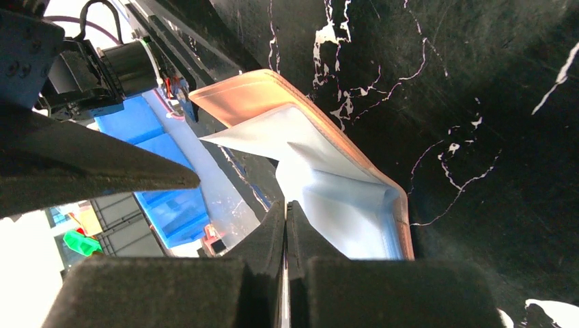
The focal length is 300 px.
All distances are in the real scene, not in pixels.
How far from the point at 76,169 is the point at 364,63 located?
0.116m

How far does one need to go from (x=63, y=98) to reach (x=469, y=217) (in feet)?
1.234

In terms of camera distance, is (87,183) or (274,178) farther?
(274,178)

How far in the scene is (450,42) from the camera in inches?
3.64

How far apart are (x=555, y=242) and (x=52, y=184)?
164 mm

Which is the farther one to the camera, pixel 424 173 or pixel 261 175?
pixel 261 175

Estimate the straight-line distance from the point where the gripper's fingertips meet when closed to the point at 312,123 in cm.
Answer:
5.2

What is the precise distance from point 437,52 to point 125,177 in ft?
0.402

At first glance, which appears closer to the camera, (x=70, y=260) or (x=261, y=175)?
(x=261, y=175)

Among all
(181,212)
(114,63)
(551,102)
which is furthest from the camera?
(181,212)

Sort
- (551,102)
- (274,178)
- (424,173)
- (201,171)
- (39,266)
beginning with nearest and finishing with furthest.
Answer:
(551,102), (424,173), (274,178), (201,171), (39,266)

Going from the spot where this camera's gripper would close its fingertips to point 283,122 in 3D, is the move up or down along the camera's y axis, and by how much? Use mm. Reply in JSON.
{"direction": "up", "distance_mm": 38}

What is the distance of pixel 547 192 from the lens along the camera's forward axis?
0.293 ft

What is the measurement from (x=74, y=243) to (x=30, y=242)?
60.2 centimetres

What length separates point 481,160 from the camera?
102 millimetres

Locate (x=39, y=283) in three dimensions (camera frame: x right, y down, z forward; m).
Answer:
(-1.885, 0.873, 2.202)

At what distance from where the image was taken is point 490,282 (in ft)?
0.400

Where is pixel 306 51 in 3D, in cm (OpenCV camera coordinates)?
(0.9, -5.8, 15.0)

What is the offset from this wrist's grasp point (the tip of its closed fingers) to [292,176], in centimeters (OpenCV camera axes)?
(0.3, -1.3, 3.9)

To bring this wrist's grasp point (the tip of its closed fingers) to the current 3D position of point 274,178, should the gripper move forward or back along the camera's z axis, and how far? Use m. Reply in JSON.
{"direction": "forward", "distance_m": 0.123}

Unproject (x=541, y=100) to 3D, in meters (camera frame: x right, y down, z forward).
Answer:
(0.069, -0.018, 0.080)

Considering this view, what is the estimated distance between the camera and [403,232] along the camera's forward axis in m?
0.143

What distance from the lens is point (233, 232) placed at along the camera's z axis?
1.801 ft

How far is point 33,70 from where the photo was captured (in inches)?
4.70

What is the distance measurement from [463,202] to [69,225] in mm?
3077

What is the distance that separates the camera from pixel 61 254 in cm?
233.5

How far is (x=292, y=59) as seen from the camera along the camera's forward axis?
0.162m
